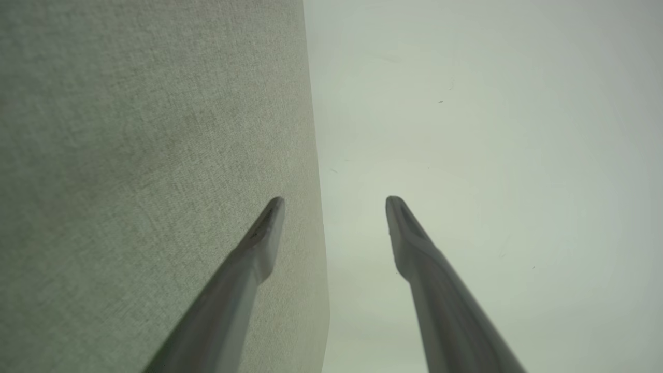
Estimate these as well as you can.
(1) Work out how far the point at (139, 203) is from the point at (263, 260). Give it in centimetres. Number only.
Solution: 8.0
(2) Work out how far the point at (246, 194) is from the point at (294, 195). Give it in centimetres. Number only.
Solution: 13.1
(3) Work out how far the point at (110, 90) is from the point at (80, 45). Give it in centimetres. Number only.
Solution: 1.8
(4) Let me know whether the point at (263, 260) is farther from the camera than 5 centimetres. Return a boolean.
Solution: True
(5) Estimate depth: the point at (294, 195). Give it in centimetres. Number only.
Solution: 33.8
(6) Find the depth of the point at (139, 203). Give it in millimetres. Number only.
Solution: 118
